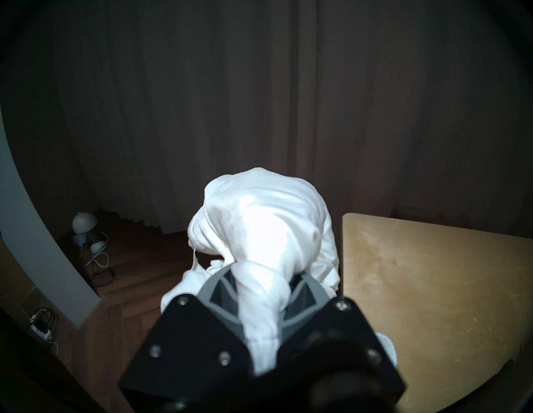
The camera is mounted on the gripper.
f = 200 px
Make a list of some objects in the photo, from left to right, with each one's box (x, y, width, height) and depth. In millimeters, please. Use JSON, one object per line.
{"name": "dark curtain", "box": [54, 0, 479, 244], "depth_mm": 649}
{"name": "white lamp", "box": [72, 212, 37, 56], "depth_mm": 1132}

